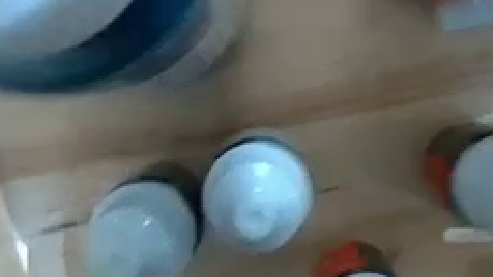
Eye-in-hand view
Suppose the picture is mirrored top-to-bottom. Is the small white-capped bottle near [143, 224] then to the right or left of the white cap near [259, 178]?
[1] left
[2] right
[1]
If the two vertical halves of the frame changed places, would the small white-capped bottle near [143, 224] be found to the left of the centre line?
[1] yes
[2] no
[2]
